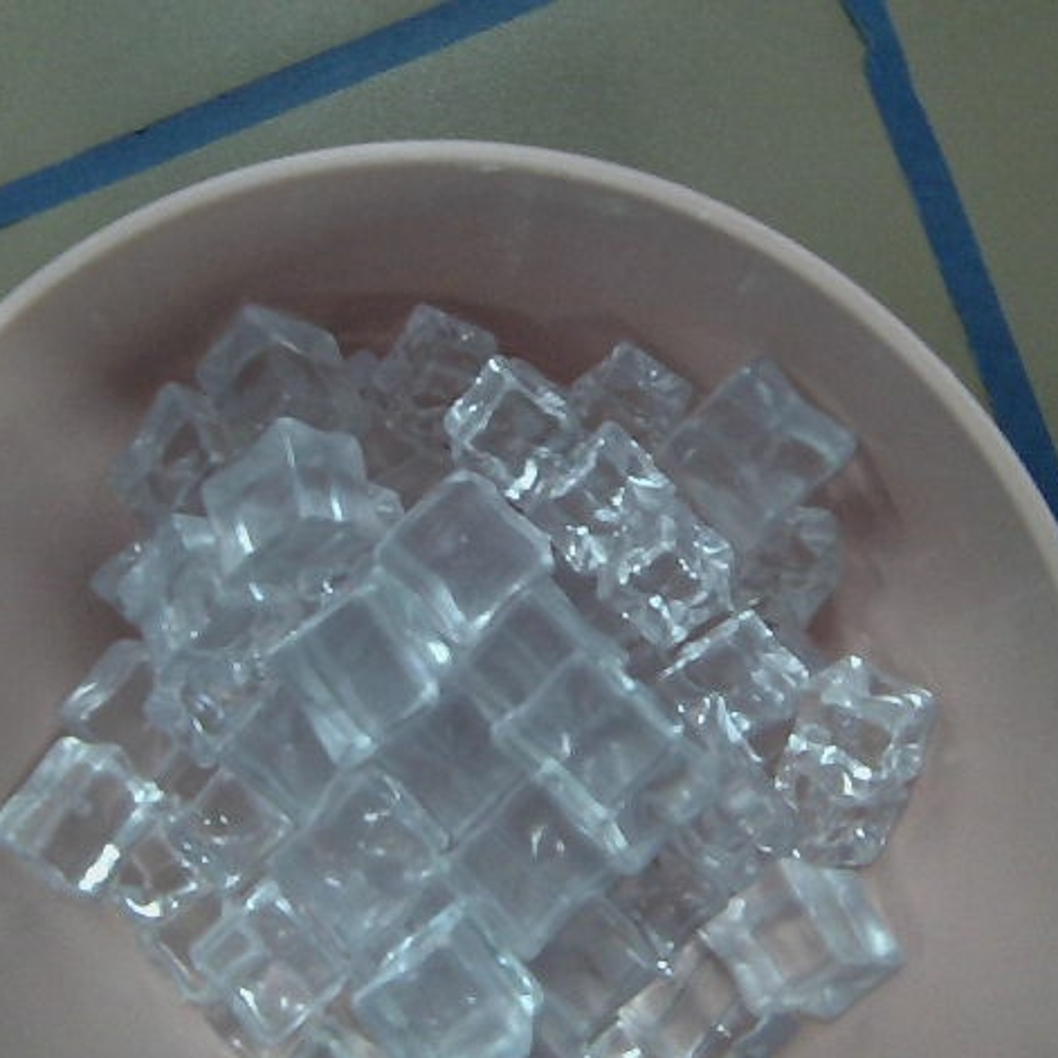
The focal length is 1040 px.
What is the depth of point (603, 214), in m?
0.16
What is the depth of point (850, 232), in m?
0.24
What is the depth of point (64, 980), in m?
0.20
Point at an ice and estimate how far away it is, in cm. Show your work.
Pixel: (805, 944)
Opposite edges: (762, 876), (846, 1008)
Size in pixels = √((846 − 762)² + (1008 − 876)²) = 156 px
True size ≈ 2.9 cm
Distance = focal length × true size / size in pixels = 1040 × 2.9 / 156 = 19.3 cm
